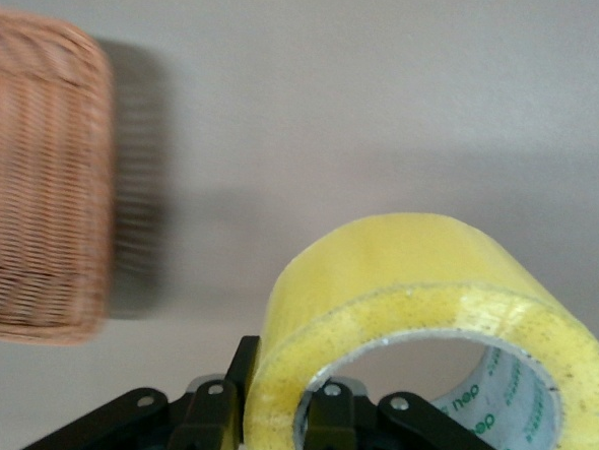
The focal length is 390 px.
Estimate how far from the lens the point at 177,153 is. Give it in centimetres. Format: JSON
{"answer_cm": 34.8}
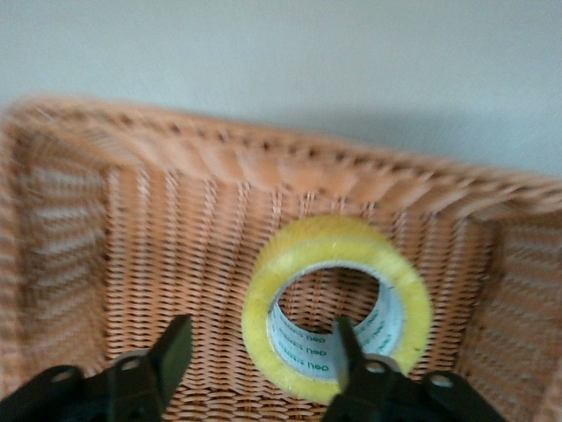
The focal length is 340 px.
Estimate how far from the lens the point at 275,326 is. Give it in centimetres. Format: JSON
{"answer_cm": 21.8}
